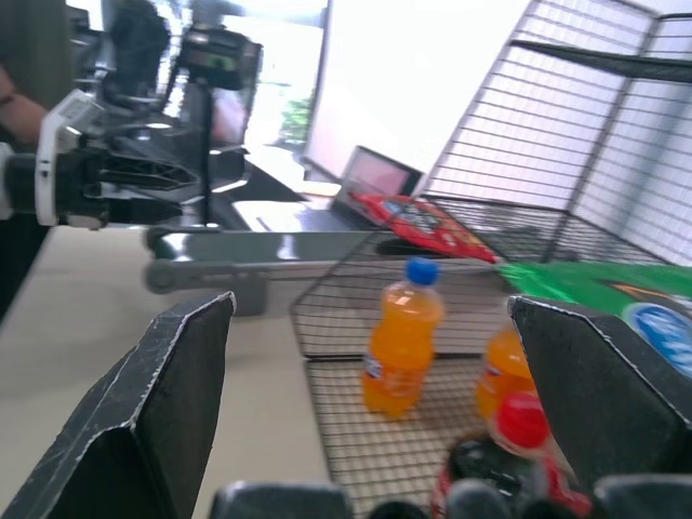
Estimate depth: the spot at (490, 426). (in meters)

Roughly 0.258 m from the viewpoint.

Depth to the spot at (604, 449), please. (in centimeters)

The camera is 7.0 cm from the spot at (604, 449).

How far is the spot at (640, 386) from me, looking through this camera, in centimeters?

Somewhere near 6.3 cm.

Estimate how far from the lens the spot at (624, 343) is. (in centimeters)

Maybe 7.0 cm.

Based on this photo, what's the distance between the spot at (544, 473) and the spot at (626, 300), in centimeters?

~11.5 cm

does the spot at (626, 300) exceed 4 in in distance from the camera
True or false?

True

